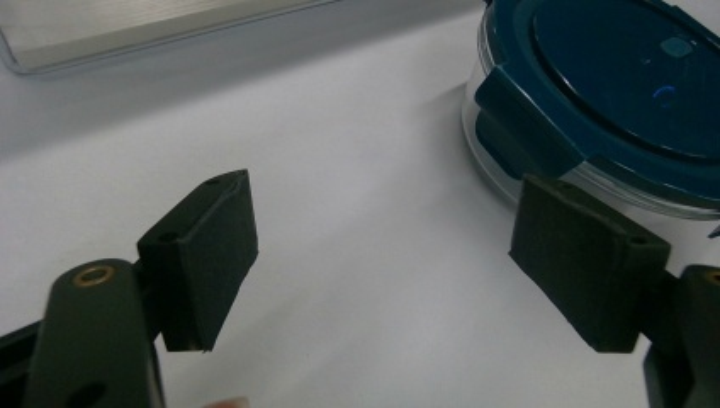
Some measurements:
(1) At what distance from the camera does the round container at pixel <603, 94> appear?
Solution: Close to 146 mm.
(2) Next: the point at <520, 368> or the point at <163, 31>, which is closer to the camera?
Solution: The point at <520, 368> is closer.
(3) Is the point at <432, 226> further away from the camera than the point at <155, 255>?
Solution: Yes
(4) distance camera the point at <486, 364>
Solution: 156 mm from the camera.
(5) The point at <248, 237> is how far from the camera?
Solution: It's about 100 mm away.
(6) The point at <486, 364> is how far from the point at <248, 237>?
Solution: The distance is about 117 mm.
